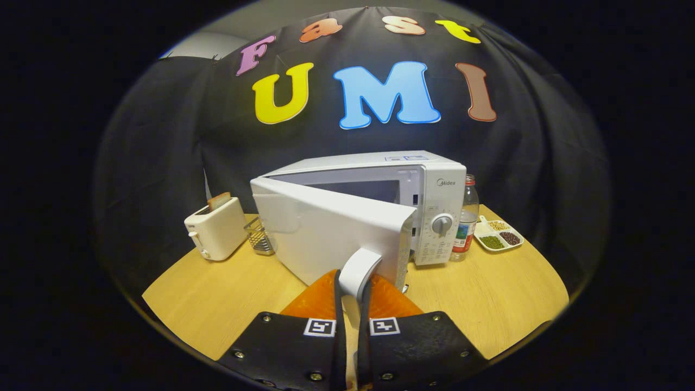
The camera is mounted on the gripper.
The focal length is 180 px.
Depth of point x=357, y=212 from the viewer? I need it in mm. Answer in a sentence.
The estimated depth of point x=357, y=212 from the camera is 131 millimetres.
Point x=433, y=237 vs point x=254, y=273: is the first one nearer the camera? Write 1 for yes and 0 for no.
1
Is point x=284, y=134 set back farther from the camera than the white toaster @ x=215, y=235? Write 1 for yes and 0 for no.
1
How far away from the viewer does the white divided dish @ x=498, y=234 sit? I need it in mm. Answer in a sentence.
From the lens, the white divided dish @ x=498, y=234 is about 373 millimetres away.
